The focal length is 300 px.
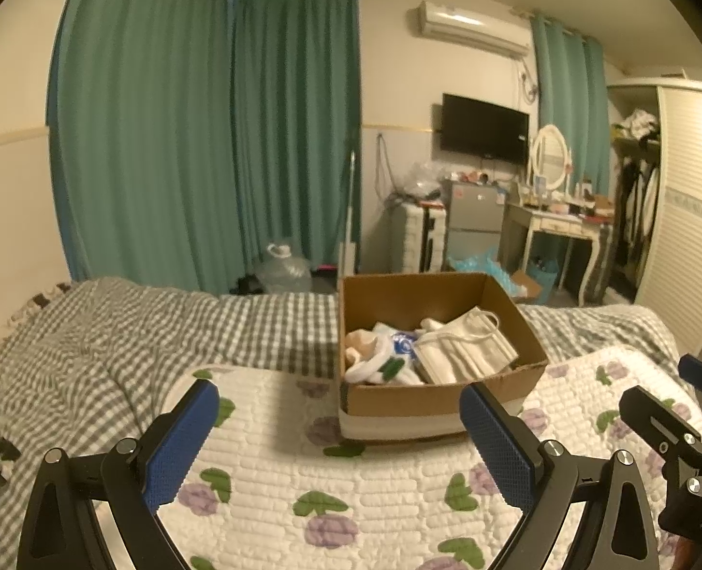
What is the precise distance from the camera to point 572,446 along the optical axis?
0.808 feet

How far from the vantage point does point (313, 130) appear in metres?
1.878

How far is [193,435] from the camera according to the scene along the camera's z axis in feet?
0.243

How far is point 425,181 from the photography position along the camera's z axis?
1698mm

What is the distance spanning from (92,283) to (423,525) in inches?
35.16

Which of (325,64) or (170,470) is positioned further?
(325,64)

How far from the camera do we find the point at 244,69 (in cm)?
162.5

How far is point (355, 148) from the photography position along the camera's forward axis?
194.4 cm

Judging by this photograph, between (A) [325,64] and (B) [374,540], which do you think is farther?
(A) [325,64]

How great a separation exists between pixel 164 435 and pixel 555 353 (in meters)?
0.526

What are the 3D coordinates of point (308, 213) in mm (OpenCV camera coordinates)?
(-302, -522, 2111)

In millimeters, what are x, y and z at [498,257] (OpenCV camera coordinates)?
(1101, -213, 2033)

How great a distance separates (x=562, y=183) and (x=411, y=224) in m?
1.428

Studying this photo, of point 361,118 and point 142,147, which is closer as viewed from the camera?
point 142,147

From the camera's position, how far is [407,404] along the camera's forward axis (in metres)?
0.243

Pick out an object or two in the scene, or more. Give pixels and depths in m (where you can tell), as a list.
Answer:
- white floral quilt (320,497): 0.233 m
- brown cardboard box (407,400): 0.241 m
- water jug (283,265)
- blue-white packet (402,344)
- grey checked blanket (122,332): 0.411 m

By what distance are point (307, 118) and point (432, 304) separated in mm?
1891

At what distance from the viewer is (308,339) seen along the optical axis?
17.65 inches
